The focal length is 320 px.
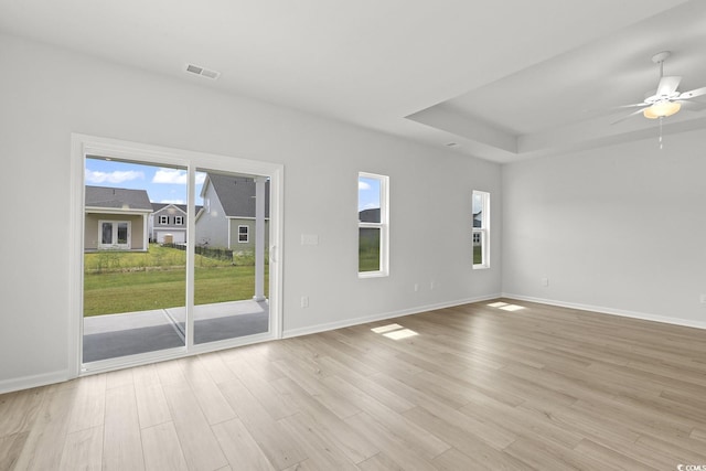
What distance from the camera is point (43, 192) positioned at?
8.72 feet

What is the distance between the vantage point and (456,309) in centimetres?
555

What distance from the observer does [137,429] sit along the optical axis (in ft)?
6.60

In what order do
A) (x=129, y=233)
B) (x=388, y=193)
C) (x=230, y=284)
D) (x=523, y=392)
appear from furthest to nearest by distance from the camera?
(x=388, y=193) → (x=230, y=284) → (x=129, y=233) → (x=523, y=392)

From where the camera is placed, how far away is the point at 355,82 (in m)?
3.32

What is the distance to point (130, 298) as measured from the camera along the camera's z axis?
318 centimetres

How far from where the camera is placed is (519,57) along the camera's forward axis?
2842 mm

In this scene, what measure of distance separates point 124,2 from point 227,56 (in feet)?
2.62

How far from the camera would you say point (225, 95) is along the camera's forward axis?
11.5ft

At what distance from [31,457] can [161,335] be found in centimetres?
168

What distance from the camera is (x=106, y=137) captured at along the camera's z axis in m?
2.91

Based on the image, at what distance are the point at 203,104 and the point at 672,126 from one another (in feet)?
20.0

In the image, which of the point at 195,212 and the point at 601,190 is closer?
the point at 195,212

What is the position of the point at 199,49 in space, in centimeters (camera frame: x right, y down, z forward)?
(-133, -161, 275)

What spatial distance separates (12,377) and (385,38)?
159 inches

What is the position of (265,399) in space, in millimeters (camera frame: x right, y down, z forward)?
(-658, 1233, 2387)

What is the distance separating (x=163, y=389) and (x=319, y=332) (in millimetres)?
1905

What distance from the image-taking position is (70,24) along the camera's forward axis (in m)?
2.45

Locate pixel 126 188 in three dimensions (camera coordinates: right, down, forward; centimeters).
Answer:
(-222, -46, 311)

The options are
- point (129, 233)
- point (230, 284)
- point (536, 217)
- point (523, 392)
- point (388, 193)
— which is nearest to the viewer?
point (523, 392)

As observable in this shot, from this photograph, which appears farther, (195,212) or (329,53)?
(195,212)

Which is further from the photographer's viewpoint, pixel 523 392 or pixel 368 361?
pixel 368 361

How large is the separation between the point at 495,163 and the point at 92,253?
6.79 meters
